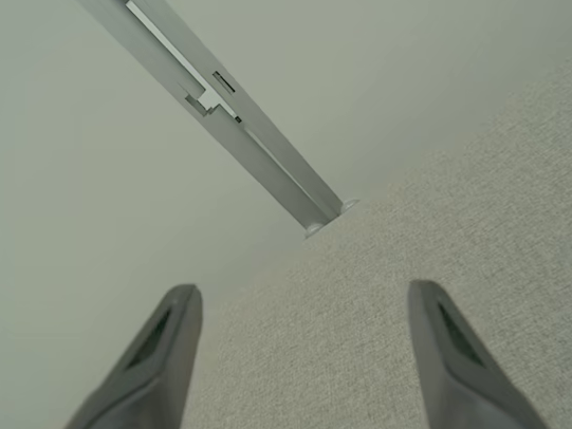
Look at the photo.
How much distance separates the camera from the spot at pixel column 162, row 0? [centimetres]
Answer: Looking through the camera, the spot at pixel column 162, row 0 is about 66.2 centimetres away.
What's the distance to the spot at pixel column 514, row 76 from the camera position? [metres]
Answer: The depth of the spot at pixel column 514, row 76 is 0.681 metres.
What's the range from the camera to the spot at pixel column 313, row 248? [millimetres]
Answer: From where the picture was taken, the spot at pixel column 313, row 248 is about 461 millimetres away.
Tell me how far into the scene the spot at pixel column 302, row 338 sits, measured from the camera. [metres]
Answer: The camera sees the spot at pixel column 302, row 338 at a depth of 0.354 metres.
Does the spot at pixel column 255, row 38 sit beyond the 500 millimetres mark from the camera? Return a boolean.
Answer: True
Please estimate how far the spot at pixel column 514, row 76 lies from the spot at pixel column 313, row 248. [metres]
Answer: The spot at pixel column 313, row 248 lies at a distance from the spot at pixel column 514, row 76 of about 0.405 metres.
